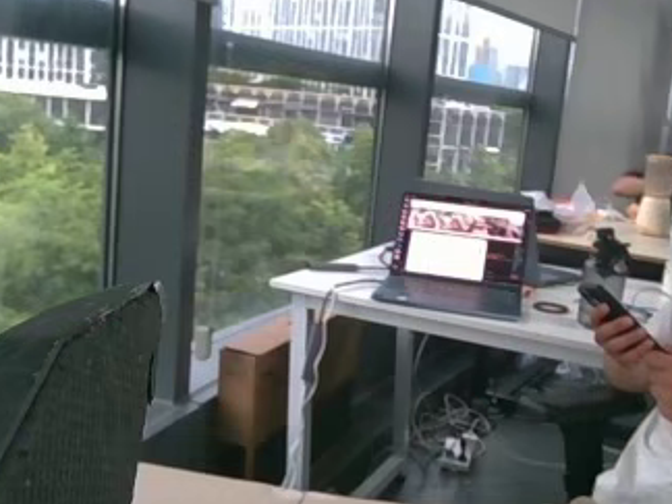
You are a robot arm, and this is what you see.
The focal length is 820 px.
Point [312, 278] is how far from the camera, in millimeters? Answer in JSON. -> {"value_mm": 1713}
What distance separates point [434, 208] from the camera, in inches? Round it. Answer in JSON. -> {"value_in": 70}
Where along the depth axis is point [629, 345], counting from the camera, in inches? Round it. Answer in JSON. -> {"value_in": 39}
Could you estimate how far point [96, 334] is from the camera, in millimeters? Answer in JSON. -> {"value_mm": 82}
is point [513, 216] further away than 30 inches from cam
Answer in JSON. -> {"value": true}
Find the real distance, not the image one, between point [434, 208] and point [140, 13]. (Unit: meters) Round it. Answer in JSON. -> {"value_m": 0.72}
